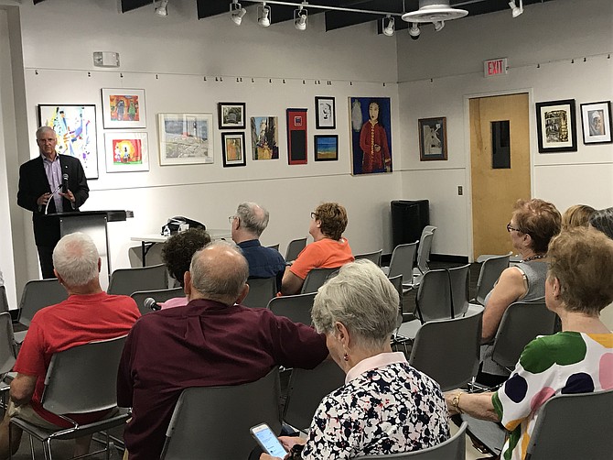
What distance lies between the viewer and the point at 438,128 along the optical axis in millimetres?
11578

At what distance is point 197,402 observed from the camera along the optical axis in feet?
8.63

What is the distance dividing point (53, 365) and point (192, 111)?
6.62m

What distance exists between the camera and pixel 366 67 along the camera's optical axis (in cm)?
1158

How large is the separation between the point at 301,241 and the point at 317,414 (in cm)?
569

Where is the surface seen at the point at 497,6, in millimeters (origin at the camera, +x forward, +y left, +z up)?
(10266, -2539, 2966)

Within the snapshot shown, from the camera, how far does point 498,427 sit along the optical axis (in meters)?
3.17

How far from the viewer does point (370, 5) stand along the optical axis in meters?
9.76

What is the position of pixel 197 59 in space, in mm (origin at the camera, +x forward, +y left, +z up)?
(9578, 1358, 2119)

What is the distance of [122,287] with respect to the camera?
553cm

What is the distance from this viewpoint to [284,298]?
13.7ft

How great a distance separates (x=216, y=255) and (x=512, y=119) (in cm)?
865

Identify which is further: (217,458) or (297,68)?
(297,68)

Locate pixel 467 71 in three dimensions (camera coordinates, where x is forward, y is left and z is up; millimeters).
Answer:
(11109, -2313, 2287)

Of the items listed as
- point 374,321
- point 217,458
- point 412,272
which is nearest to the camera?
point 374,321

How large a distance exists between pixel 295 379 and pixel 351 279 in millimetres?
1070

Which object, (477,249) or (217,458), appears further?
(477,249)

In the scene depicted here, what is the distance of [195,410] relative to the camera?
2.64 m

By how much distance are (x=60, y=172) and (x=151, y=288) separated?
2.54 metres

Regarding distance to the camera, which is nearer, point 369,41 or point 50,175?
point 50,175

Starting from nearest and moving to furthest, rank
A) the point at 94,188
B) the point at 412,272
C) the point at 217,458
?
the point at 217,458 → the point at 412,272 → the point at 94,188

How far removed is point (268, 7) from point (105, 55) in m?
1.97

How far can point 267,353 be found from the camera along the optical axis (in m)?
2.81
